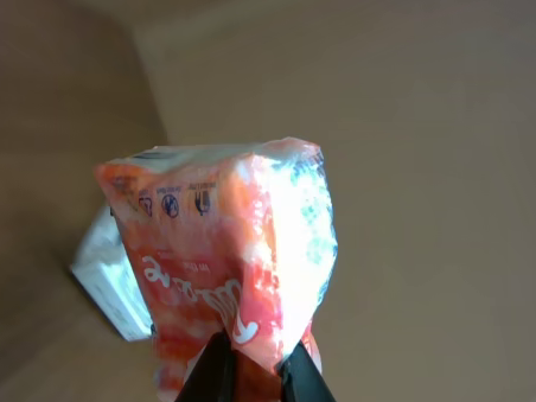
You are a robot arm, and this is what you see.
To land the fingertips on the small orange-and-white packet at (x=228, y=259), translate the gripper 6 millimeters left, 30 millimeters up and 5 millimeters back.
